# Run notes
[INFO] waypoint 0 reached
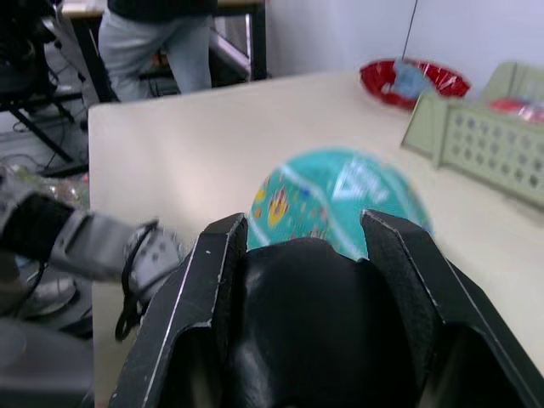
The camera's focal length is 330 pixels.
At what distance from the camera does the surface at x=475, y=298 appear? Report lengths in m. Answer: That's 0.060 m.
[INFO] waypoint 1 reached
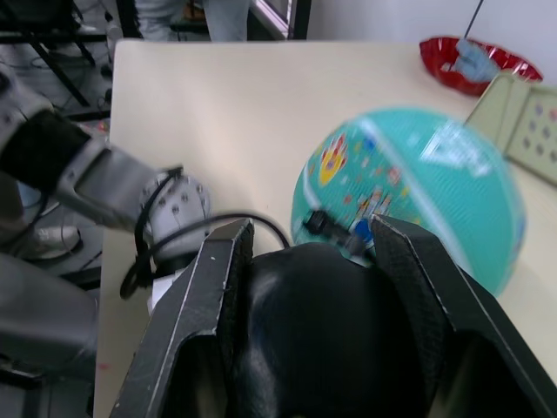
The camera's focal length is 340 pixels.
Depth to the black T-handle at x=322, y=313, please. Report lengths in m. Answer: I'd estimate 0.070 m.
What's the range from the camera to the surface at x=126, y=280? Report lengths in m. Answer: Its depth is about 0.236 m.
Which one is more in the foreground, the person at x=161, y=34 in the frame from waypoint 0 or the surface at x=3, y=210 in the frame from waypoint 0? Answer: That's the surface at x=3, y=210 in the frame from waypoint 0.
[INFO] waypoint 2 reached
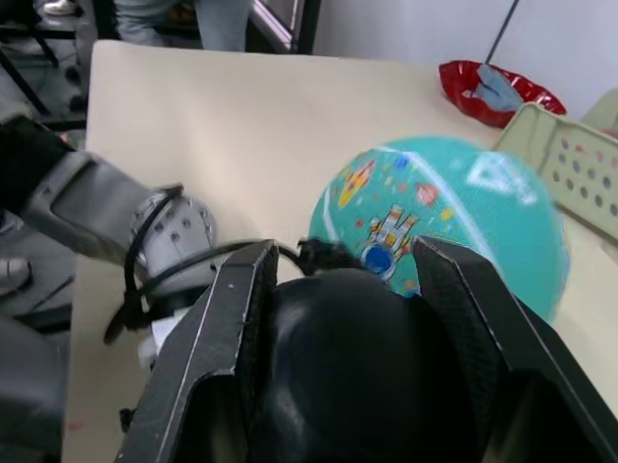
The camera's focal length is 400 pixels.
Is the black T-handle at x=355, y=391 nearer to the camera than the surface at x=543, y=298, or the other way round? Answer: That would be the black T-handle at x=355, y=391.
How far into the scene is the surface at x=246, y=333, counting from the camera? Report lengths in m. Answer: 0.066 m.
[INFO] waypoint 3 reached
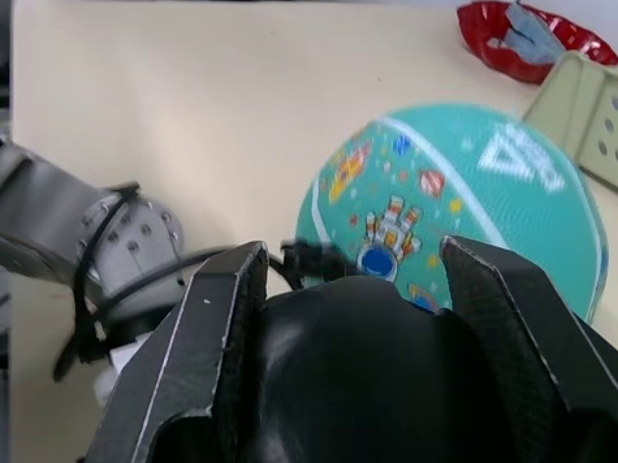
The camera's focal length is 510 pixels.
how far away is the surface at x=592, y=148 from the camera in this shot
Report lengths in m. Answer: The surface at x=592, y=148 sits about 0.503 m away.
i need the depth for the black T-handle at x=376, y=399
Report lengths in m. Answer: 0.070 m, roughly.
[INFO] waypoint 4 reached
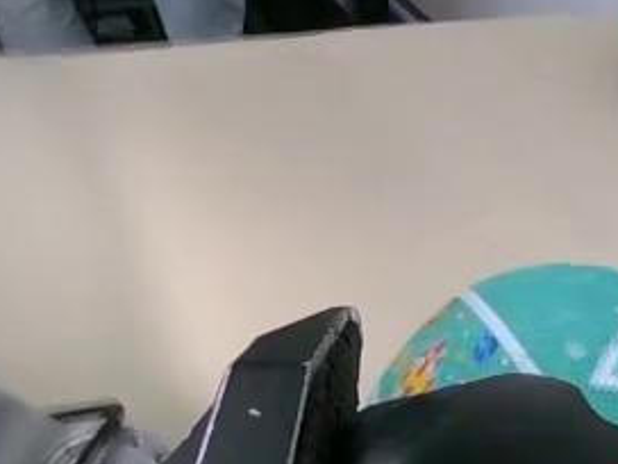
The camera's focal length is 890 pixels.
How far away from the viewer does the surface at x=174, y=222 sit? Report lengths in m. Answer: Its depth is about 0.602 m.
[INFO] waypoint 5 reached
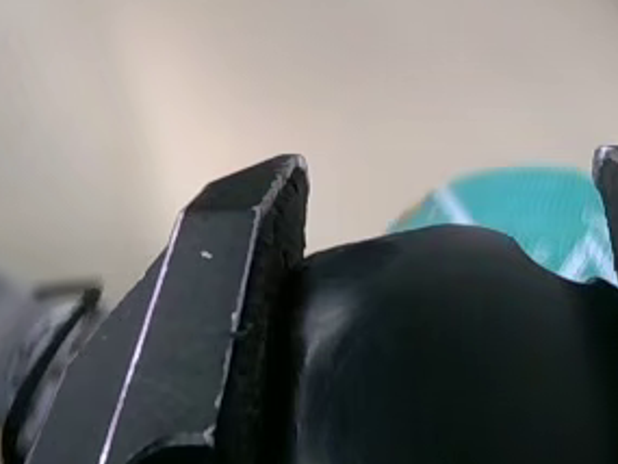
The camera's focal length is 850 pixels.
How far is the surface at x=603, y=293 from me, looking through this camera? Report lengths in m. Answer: Around 0.082 m.
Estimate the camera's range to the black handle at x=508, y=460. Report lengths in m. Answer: Roughly 0.068 m.
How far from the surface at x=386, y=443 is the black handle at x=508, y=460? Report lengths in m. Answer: Estimated: 0.010 m.
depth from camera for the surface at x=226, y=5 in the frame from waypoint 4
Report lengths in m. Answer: It's about 1.444 m away.
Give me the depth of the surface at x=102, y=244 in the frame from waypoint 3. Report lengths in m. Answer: Estimated at 0.260 m.
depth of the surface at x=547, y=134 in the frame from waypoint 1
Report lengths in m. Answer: Around 0.418 m.
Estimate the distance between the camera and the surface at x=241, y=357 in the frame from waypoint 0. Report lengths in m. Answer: 0.064 m or so.
